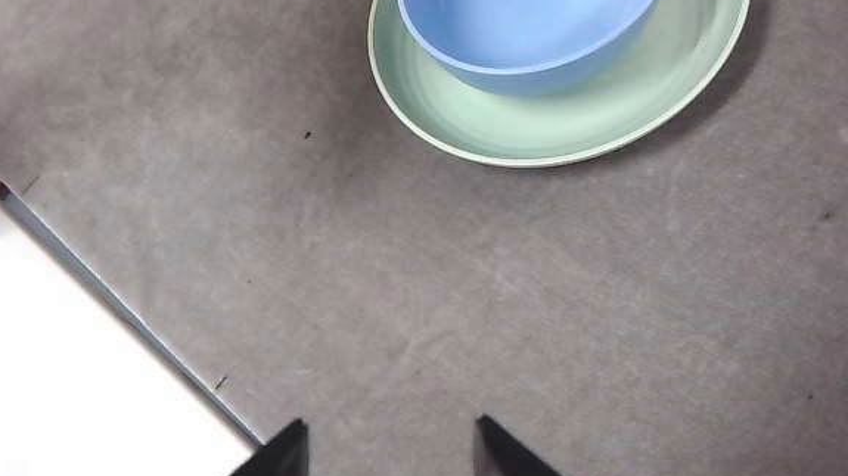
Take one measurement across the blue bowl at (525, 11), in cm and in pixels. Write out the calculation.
Physical size ≈ 12.2 cm
Edges: (401, 11), (648, 11)
Size in pixels = 648 - 401 = 247 px
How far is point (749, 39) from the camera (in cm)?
34.3
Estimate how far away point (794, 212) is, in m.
0.308
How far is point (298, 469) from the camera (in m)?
0.110
